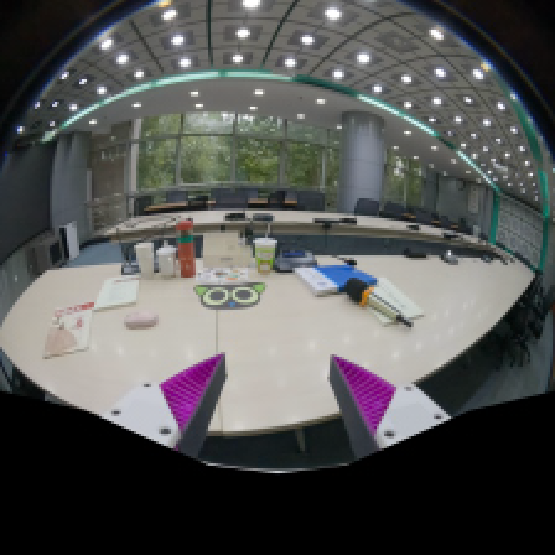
For the log: distance between the mouse near (142, 318) and the table near (273, 348)? Use inches.
14.4 inches.
For the log: distance between the white sheet near (117, 293) and pixel (387, 236)? Use inches.
101.6 inches.
For the log: distance between pixel (244, 278) and pixel (184, 216)? Use inches.
68.9 inches.
For the log: distance between pixel (135, 137) and pixel (308, 253)? Use inches.
223.2 inches.
For the log: distance between pixel (405, 291) and pixel (429, 278)? Use inches.
12.7 inches.
